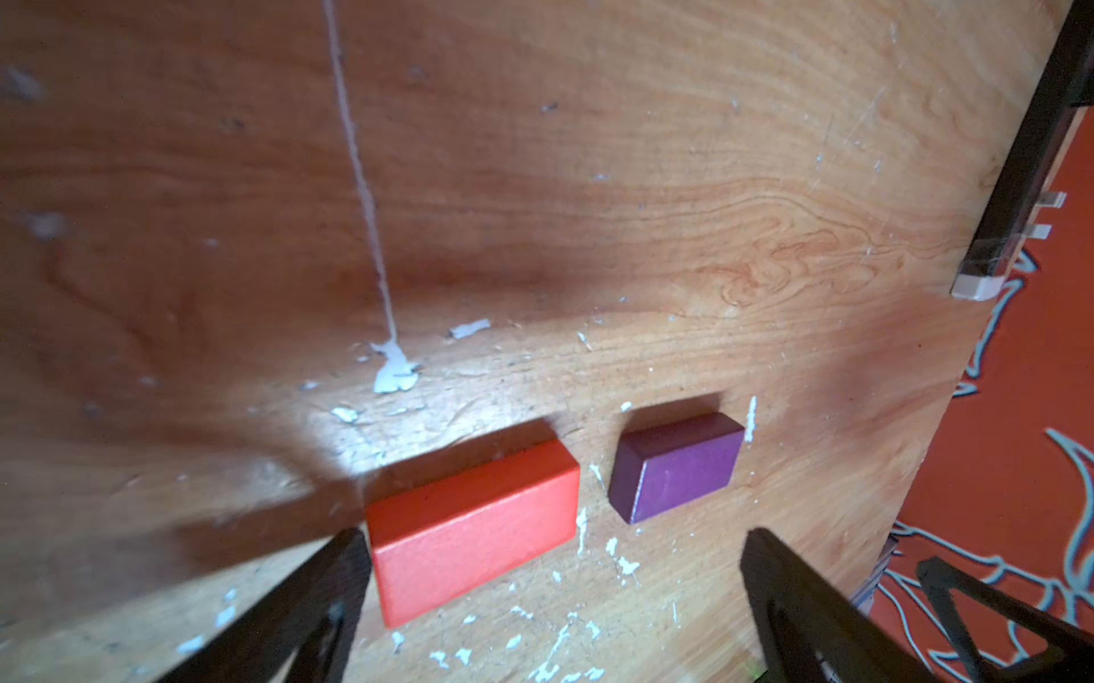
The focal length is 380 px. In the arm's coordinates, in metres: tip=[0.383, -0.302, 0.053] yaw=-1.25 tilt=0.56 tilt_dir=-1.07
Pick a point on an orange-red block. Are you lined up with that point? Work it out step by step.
Orange-red block: pixel (473, 527)
Spot straight below the gripper: (521, 501)
Error right in the picture ≈ -0.014 m
Error up in the picture ≈ -0.002 m
Picture right, in the arm's axes = (cos(yaw), sin(yaw)) = (cos(-1.25), sin(-1.25)) = (0.315, -0.949)
Picture up, in the arm's axes = (-sin(yaw), cos(yaw)) = (0.949, 0.315)
Move = error right × picture right + error up × picture up = -0.014 × (0.315, -0.949) + (-0.002) × (0.949, 0.315) = (-0.006, 0.013) m
New position = tip + move = (0.383, -0.302) + (-0.006, 0.013) = (0.377, -0.289) m
Distance to move = √((-0.006)² + 0.013²) = 0.014 m
Lined up (within 0.02 m)? 0.014 < 0.02, so yes
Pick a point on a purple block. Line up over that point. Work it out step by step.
Purple block: pixel (678, 467)
Spot straight below the gripper: (521, 501)
Error right in the picture ≈ 0.066 m
Error up in the picture ≈ -0.017 m (as if seen from straight overhead; perspective puts the point's pixel above the landing spot)
Picture right, in the arm's axes = (cos(yaw), sin(yaw)) = (cos(-1.25), sin(-1.25)) = (0.315, -0.949)
Picture up, in the arm's axes = (-sin(yaw), cos(yaw)) = (0.949, 0.315)
Move = error right × picture right + error up × picture up = 0.066 × (0.315, -0.949) + (-0.017) × (0.949, 0.315) = (0.005, -0.068) m
New position = tip + move = (0.383, -0.302) + (0.005, -0.068) = (0.388, -0.370) m
Distance to move = √(0.005² + (-0.068)²) = 0.068 m
Lined up before moving (within 0.02 m)? 0.068 ≥ 0.02, so no
